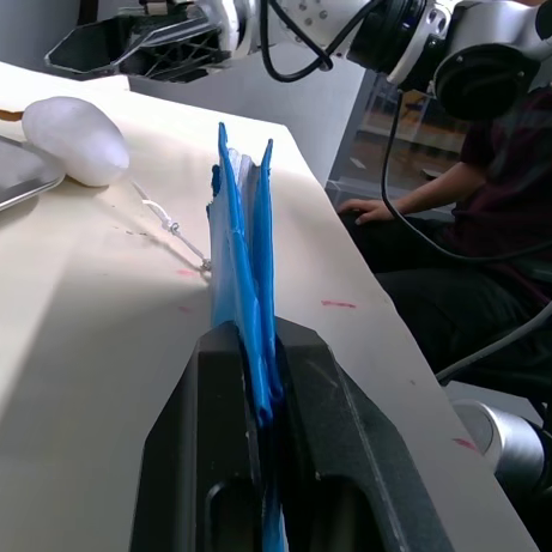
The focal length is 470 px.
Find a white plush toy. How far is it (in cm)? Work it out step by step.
Location: (68, 128)
Endpoints: (49, 153), (89, 103)
Span in the image = √((89 − 49)² + (153 − 103)²) = 64 px
Physical span ≈ 4.4 cm
Distance from the camera = focal length × physical span ÷ span in the image = 470 × 4.4 ÷ 64 = 32.3 cm
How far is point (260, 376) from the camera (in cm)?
7.2
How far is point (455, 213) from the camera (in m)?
1.01
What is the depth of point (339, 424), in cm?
6.2
